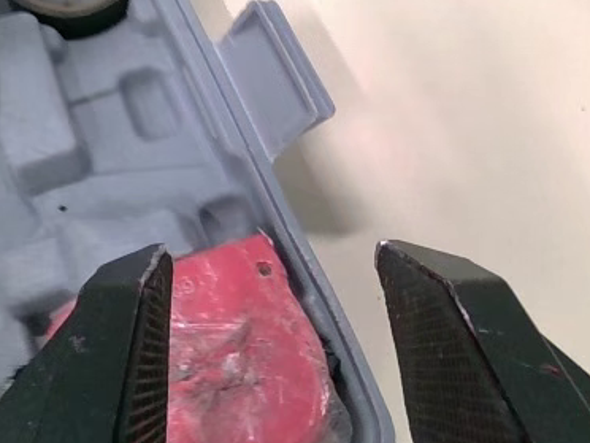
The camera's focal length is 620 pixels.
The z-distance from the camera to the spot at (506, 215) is 17.3 cm.
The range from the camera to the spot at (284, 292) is 14.1 cm.
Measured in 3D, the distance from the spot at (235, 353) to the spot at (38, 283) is 5.0 cm.
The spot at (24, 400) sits 5.8 cm from the camera.
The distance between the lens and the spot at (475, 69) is 19.3 cm.
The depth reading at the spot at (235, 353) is 13.2 cm.
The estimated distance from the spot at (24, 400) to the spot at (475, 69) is 16.9 cm.
